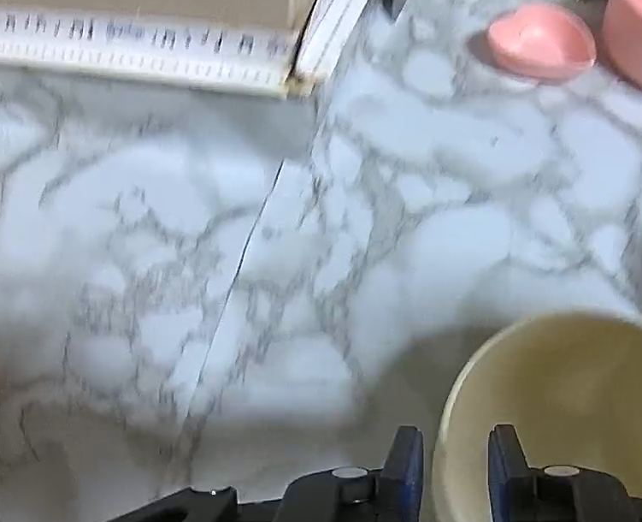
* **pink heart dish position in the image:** <538, 39>
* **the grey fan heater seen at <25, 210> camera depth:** Not in the image.
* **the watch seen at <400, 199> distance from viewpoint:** No watch visible.
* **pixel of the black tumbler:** No black tumbler in view.
